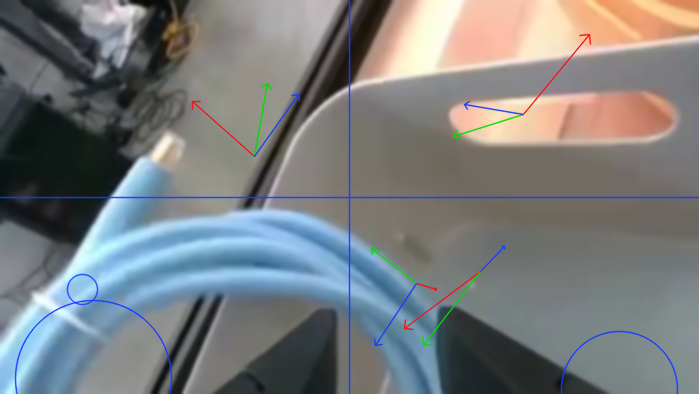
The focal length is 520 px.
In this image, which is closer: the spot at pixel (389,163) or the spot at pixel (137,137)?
The spot at pixel (389,163).
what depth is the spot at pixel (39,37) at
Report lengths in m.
2.69 m.
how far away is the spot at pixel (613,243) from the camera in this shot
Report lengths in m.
0.18 m.
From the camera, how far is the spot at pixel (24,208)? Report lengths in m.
2.09 m.
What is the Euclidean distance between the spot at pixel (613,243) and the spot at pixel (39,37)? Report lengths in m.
3.14 m.
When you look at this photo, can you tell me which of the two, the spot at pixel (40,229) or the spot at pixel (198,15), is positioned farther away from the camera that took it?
The spot at pixel (198,15).
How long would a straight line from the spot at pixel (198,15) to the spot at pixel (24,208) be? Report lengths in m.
1.39 m.
